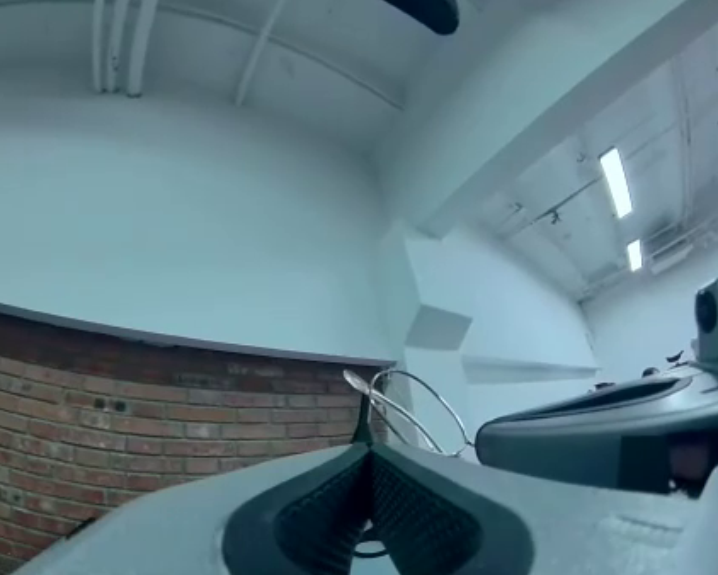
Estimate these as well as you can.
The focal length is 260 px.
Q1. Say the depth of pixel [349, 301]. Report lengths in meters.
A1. 1.193

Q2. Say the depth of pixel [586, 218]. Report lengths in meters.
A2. 2.799

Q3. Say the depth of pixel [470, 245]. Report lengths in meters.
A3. 2.405

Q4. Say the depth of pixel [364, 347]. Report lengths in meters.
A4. 1.100

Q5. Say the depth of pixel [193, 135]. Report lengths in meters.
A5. 1.202

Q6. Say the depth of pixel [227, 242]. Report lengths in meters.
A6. 1.004

